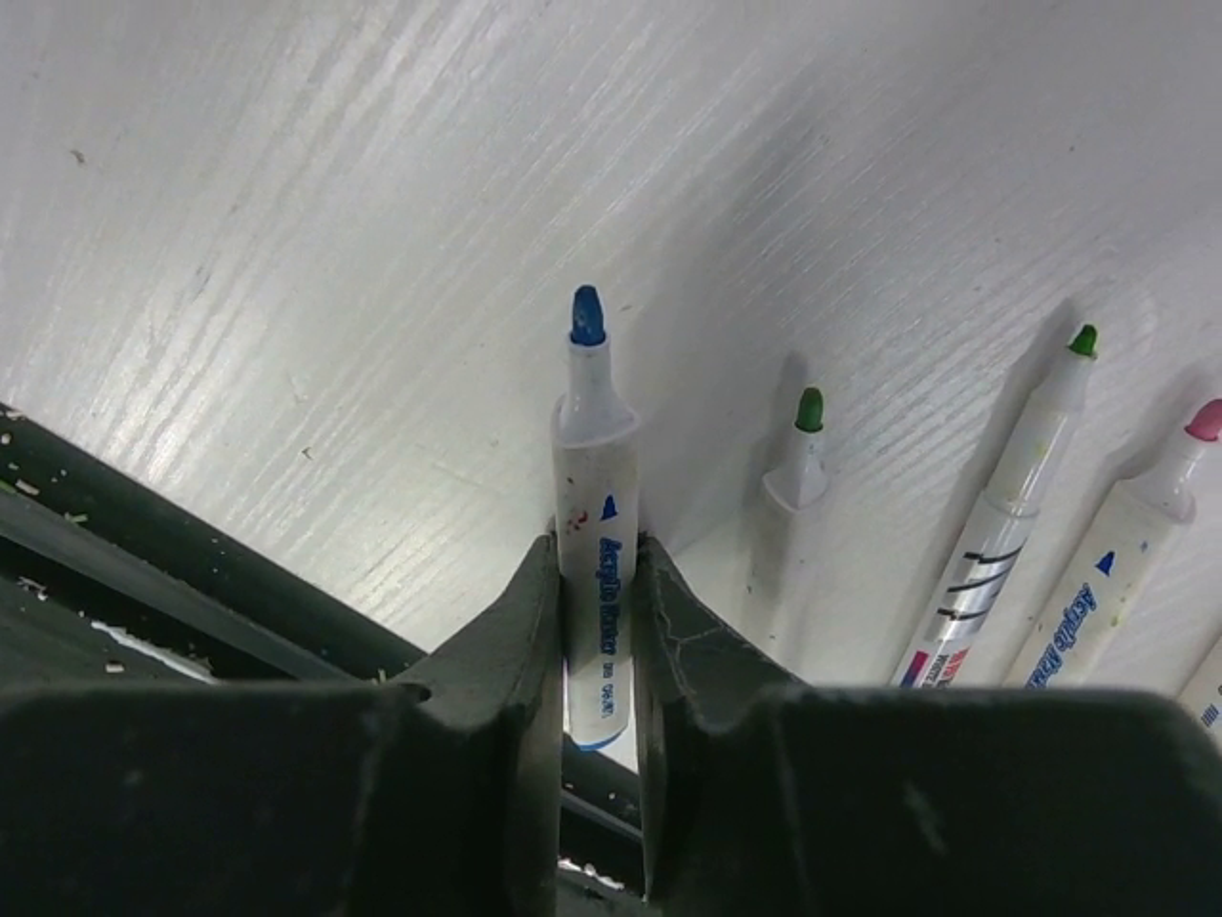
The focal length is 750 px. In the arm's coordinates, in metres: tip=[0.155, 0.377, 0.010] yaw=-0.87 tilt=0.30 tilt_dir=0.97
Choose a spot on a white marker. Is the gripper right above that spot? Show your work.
White marker: at (1148, 511)
Where the gripper would land: (601, 545)
Error right in the image ≈ 0.095 m
Error up in the image ≈ 0.021 m
Image right, in the arm's axes = (cos(yaw), sin(yaw)) = (cos(-0.87), sin(-0.87)) = (0.645, -0.764)
Image up, in the arm's axes = (-sin(yaw), cos(yaw)) = (0.764, 0.645)
Move = error right · image right + error up · image up = 0.095 · (0.645, -0.764) + 0.021 · (0.764, 0.645) = (0.077, -0.059) m
New position = tip + move = (0.155, 0.377) + (0.077, -0.059) = (0.232, 0.318) m
Length of the move = √(0.077² + (-0.059)²) = 0.097 m
Lined up (within 0.02 m)? 0.097 ≥ 0.02, so no
